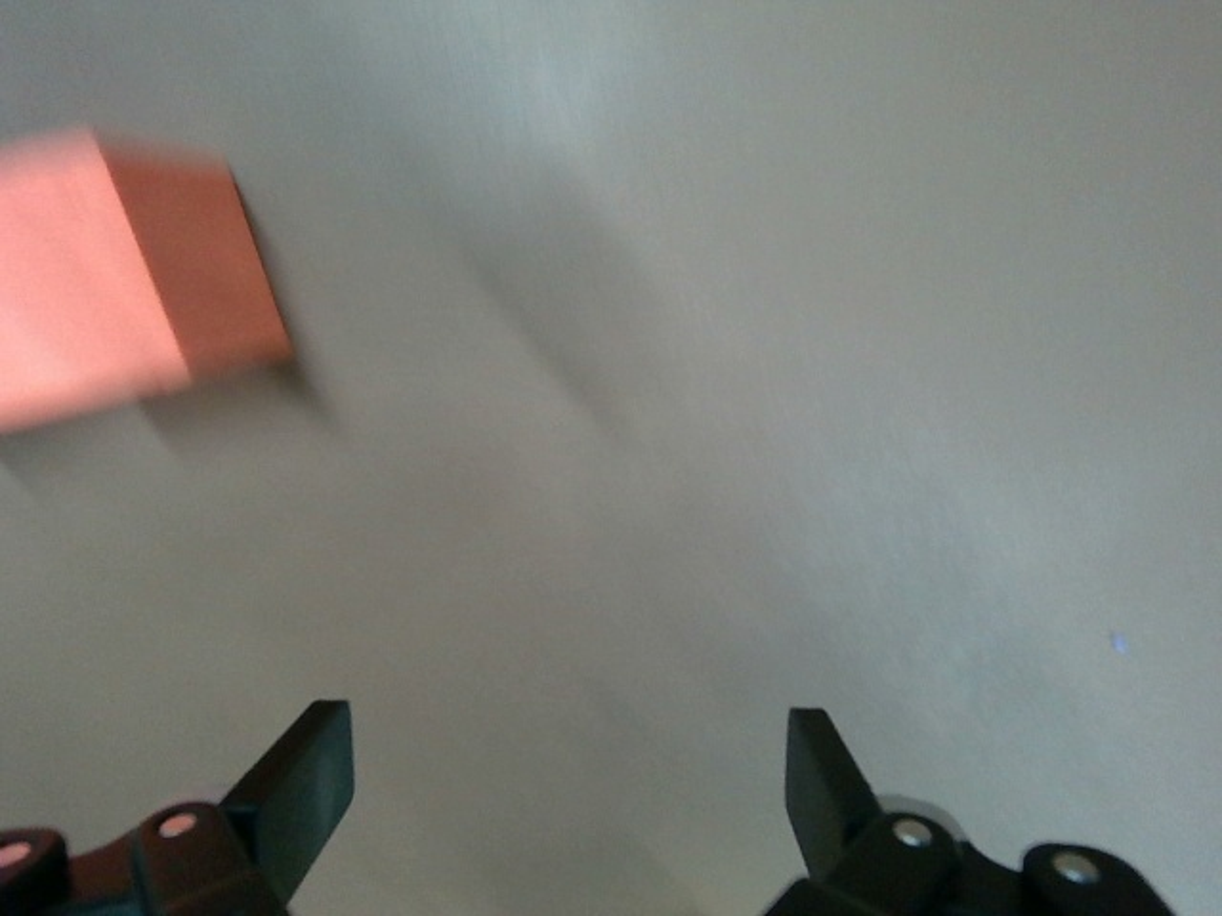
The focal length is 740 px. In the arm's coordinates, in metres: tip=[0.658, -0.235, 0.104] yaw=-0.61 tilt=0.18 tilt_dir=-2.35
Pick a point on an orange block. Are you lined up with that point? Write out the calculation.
Orange block: pixel (134, 281)
Where the gripper would land: (597, 559)
Offset right in the image ≈ -0.114 m
Offset up in the image ≈ 0.102 m
Image right, in the arm's axes = (cos(yaw), sin(yaw)) = (cos(-0.61), sin(-0.61)) = (0.820, -0.573)
Image up, in the arm's axes = (-sin(yaw), cos(yaw)) = (0.573, 0.820)
Move = offset right * image right + offset up * image up = -0.114 * (0.820, -0.573) + 0.102 * (0.573, 0.820) = (-0.035, 0.149) m
Goal = tip + move = (0.658, -0.235) + (-0.035, 0.149) = (0.623, -0.086) m
Distance to move = sqrt((-0.035)^2 + 0.149^2) = 0.153 m
Lined up (within 0.02 m)? 0.153 >= 0.02, so no
